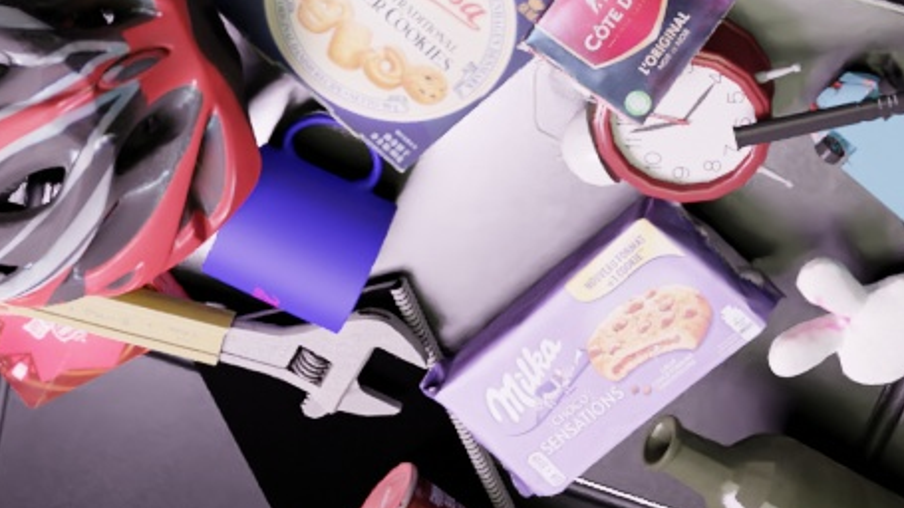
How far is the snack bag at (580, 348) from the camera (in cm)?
101.6
